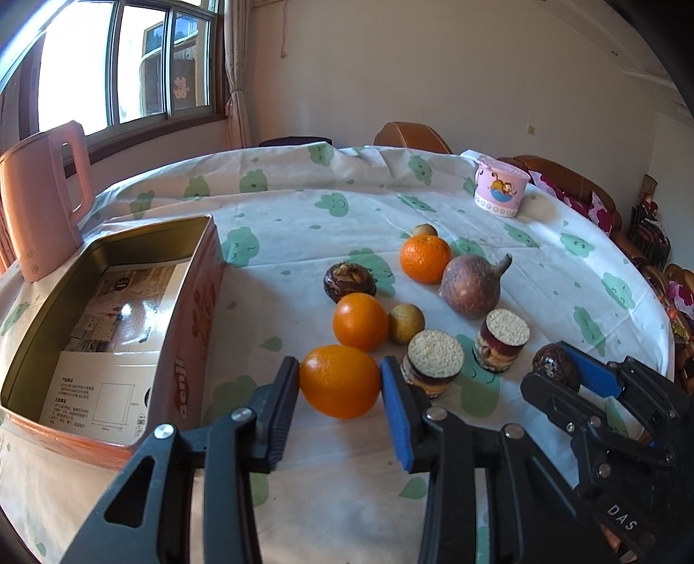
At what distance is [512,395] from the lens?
135 millimetres

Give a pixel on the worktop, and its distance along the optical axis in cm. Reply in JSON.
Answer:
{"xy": [330, 477], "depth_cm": 10.3}

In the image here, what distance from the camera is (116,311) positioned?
0.558 feet

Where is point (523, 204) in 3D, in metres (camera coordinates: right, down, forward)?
(0.347, -0.175, 0.391)

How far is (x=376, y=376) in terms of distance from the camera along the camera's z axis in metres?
0.11

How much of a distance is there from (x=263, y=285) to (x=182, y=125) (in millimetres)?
1842

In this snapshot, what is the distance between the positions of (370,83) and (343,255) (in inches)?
96.00

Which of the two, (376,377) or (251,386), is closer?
(376,377)

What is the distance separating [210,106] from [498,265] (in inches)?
94.44

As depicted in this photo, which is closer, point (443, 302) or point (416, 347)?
point (416, 347)

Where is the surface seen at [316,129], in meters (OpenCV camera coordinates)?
(-0.212, -1.556, 2.117)

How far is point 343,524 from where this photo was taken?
3.34 inches

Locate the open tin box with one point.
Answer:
[109,330]

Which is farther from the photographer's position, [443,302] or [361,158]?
[361,158]

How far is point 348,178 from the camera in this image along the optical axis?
15.21 inches

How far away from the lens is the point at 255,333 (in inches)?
6.58

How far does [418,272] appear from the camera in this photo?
20.8cm

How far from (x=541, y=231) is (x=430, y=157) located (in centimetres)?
24.4

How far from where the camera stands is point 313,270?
0.22 metres
